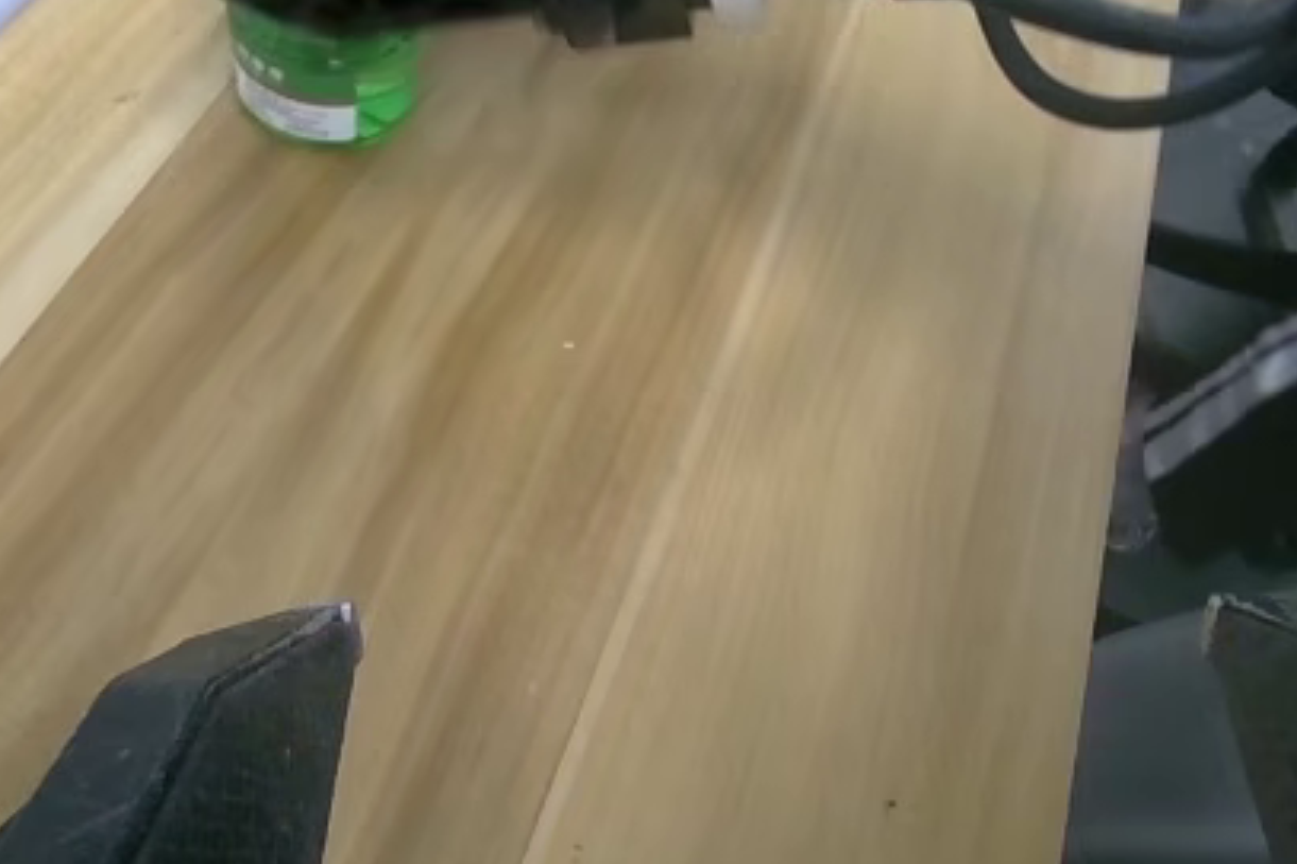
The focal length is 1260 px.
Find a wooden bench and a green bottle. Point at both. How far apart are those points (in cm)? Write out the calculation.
Wooden bench: pixel (623, 575), depth ≈ 26.8 cm
Green bottle: pixel (320, 74), depth ≈ 27.1 cm
Difference in the image plane ≈ 12.7 cm
Depth difference = 27.1 - 26.8 = 0.3 cm
Distance = √(difference in the image plane² + depth difference²) = √(12.7² + 0.3²) = 12.7 cm
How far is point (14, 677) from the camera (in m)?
0.226
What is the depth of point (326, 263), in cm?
28.7
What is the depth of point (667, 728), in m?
0.256
